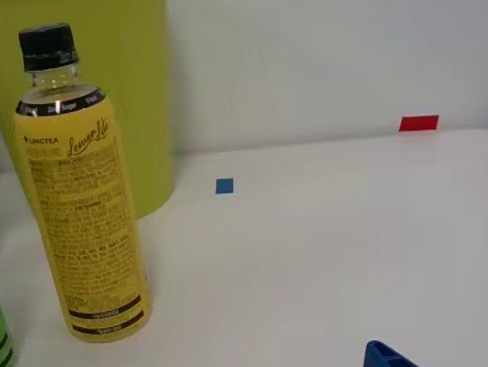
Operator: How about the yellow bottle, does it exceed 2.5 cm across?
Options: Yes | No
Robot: Yes
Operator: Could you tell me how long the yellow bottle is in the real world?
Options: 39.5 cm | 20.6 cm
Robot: 20.6 cm
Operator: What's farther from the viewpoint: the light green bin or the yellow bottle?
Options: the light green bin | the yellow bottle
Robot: the light green bin
